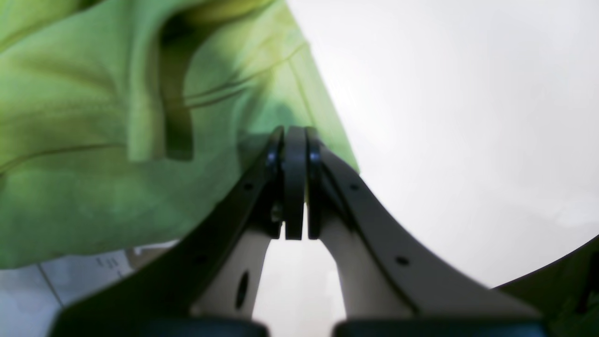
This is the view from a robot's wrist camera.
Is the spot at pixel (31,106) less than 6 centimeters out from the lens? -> No.
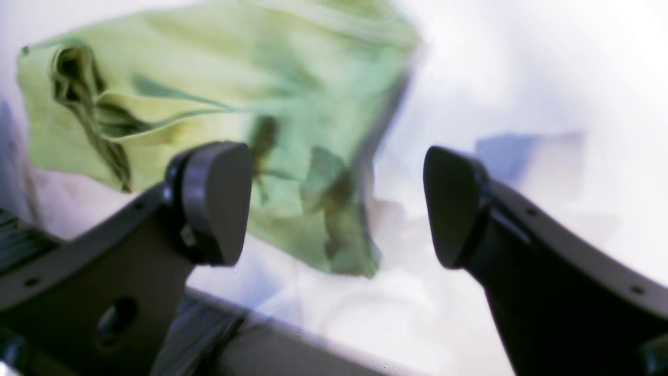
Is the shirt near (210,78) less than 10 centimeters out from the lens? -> No.
